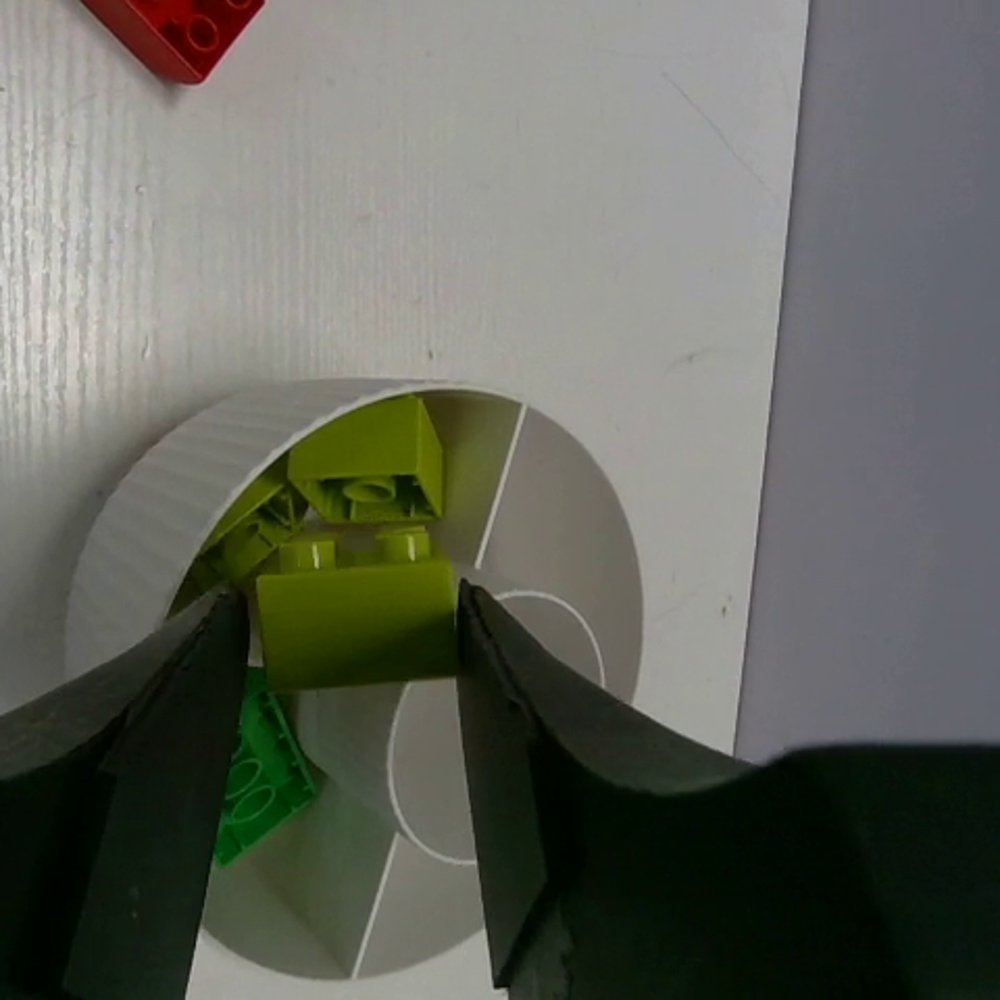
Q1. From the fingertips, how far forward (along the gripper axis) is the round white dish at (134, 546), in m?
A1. 0.027

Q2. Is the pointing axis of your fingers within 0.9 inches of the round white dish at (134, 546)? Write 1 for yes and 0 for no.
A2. 0

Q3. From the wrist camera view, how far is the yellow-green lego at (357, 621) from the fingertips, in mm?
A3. 20

